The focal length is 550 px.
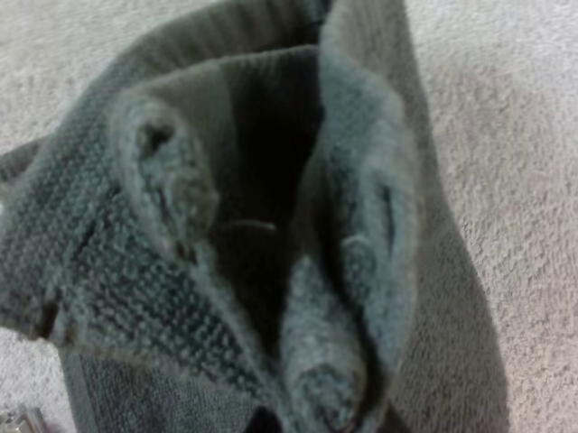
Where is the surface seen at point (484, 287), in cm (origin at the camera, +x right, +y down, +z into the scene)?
(7.5, 2.5, 22.6)

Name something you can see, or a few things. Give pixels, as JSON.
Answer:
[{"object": "held towel", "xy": [272, 226]}]

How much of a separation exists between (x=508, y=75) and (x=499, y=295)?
87 mm

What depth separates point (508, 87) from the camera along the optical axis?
0.20m

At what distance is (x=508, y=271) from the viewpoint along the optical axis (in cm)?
22.4

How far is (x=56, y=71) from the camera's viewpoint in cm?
19.7

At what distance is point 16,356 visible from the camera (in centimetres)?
23.0

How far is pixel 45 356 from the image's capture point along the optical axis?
0.755ft

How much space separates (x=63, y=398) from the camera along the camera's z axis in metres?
0.24

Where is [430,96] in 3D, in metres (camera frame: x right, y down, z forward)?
(0.047, -0.048, 0.202)

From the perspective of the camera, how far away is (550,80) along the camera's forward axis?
0.20m

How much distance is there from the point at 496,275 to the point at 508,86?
75mm

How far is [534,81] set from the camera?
0.658ft

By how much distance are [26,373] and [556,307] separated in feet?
0.73

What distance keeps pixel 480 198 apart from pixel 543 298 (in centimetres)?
5.2
